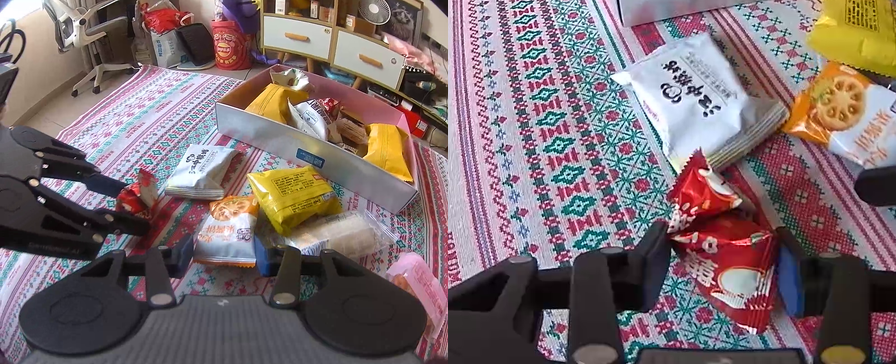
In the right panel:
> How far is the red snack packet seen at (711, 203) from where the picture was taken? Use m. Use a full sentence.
The distance between the lens and the red snack packet seen at (711, 203) is 0.151 metres.
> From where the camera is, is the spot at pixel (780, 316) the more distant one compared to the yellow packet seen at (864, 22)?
No.
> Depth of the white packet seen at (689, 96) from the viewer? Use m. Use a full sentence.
From the look of it, the white packet seen at (689, 96) is 0.194 metres from the camera.
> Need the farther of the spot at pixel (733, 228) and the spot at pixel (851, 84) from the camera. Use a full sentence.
Comparing the spot at pixel (733, 228) with the spot at pixel (851, 84), the object at greater depth is the spot at pixel (851, 84).
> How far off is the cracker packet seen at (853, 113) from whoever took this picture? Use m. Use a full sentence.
Relative to the camera, the cracker packet seen at (853, 113) sits at a depth of 0.178 metres.
